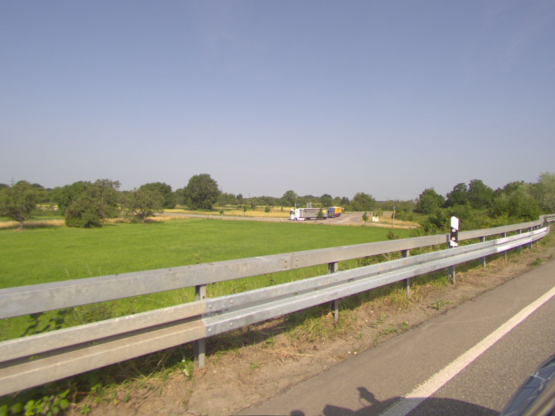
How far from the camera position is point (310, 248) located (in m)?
51.4

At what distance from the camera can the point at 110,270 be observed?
3094 centimetres

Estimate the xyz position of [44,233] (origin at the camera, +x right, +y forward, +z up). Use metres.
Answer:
(-38.82, 56.02, -4.17)

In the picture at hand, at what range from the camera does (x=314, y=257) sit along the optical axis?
1673 inches

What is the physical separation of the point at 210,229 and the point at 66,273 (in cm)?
4787

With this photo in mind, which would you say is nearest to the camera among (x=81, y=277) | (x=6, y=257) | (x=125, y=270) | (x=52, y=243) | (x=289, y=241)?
(x=81, y=277)

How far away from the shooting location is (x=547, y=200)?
171ft

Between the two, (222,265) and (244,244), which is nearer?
(222,265)

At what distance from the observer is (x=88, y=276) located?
2792cm

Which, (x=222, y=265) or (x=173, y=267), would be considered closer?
(x=173, y=267)

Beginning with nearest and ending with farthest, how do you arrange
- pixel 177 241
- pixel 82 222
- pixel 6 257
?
pixel 6 257
pixel 177 241
pixel 82 222

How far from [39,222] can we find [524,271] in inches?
3360

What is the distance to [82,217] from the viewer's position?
7133cm

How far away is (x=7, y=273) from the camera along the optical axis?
92.8 feet

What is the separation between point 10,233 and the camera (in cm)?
5563

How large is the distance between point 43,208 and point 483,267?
7711 cm

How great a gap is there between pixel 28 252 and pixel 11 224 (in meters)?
37.9

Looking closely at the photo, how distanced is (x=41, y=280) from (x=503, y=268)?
29722 millimetres

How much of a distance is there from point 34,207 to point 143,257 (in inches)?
1598

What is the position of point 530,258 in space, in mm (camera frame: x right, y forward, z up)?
(7543, 10616, -1450)

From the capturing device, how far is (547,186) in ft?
177

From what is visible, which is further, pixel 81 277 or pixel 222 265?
pixel 222 265

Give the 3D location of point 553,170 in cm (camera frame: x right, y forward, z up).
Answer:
(4320, 5565, 569)
